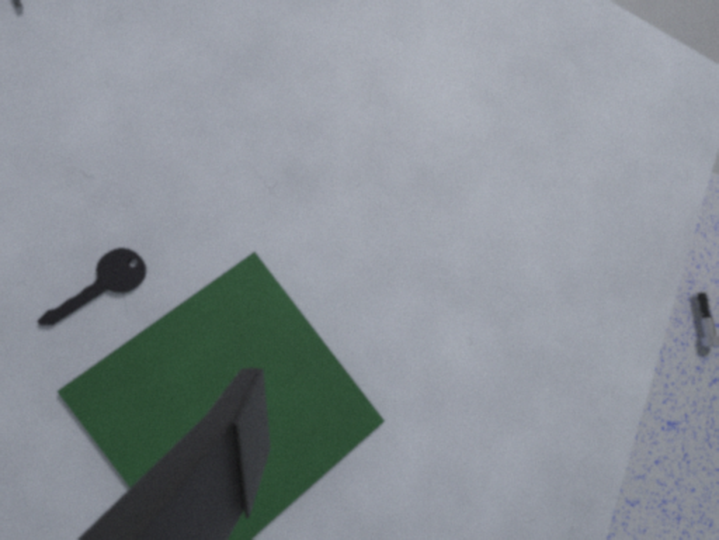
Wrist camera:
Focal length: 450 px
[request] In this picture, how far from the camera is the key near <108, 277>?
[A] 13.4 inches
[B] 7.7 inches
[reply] [B]
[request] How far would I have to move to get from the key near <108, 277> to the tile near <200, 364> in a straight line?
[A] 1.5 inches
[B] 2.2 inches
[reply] [B]
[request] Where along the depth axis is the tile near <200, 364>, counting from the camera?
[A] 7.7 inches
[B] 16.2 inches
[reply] [A]
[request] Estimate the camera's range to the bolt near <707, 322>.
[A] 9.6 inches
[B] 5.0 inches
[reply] [A]
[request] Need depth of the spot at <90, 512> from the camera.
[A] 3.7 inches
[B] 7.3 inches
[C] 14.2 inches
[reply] [B]
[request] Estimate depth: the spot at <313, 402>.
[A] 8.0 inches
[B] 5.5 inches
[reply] [A]
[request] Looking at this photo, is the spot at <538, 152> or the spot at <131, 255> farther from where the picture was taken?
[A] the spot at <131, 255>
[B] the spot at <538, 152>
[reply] [B]
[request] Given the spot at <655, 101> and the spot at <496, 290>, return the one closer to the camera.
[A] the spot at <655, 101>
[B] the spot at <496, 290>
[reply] [B]
